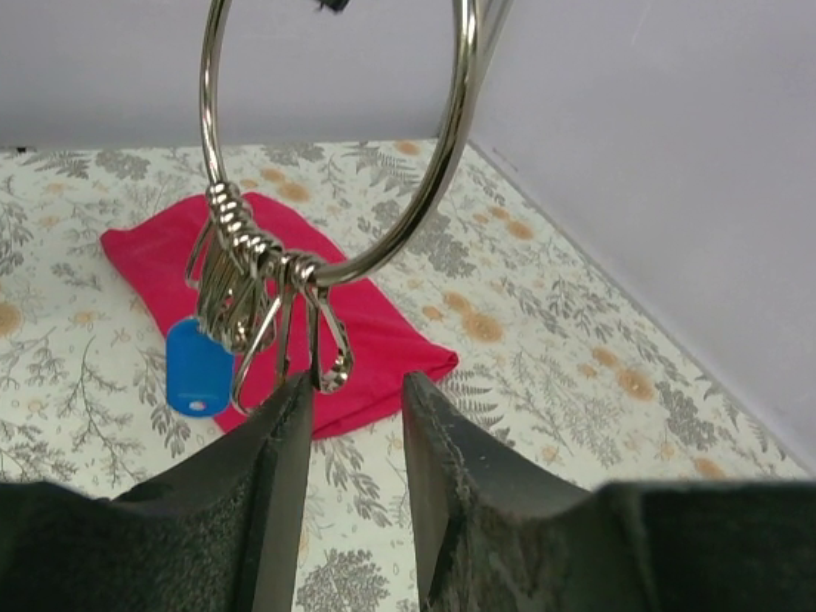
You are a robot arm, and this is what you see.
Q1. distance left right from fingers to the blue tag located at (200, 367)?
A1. Left by 51 mm.

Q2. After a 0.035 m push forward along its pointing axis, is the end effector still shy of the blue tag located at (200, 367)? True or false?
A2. False.

